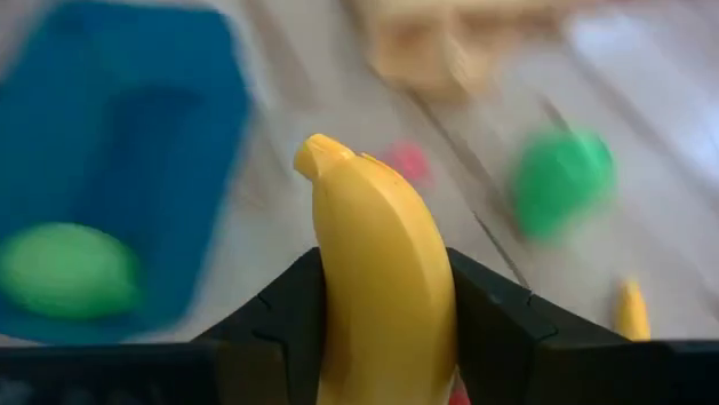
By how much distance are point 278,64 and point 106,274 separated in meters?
0.179

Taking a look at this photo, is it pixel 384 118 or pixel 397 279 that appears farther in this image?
pixel 384 118

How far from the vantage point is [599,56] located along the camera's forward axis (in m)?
0.258

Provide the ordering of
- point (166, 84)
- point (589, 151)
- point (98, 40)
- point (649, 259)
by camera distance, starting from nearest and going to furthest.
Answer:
1. point (589, 151)
2. point (649, 259)
3. point (98, 40)
4. point (166, 84)

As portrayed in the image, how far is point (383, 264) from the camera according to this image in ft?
0.277

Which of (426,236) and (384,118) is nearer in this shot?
(426,236)

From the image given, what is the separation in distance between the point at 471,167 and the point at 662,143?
120 millimetres

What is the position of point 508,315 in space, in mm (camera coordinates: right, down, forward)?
(27, 20, 67)

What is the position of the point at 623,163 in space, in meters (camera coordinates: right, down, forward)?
(0.165, -0.025, 0.231)

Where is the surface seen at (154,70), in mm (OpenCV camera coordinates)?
(-143, -92, 255)

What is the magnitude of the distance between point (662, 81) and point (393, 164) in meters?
0.194

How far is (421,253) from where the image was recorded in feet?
0.277

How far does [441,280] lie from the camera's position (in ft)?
0.280

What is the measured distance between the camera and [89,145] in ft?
0.826

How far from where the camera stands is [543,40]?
0.266 metres

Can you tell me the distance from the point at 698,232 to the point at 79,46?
39.2cm

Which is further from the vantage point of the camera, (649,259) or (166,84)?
(166,84)

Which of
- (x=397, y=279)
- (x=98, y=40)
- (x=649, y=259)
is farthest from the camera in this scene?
(x=98, y=40)

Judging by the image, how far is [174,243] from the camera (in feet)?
0.755

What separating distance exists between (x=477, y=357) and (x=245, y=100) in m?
0.208

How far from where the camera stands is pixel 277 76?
0.893 feet

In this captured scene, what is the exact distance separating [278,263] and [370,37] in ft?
0.540

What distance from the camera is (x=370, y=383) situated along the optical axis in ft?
0.279
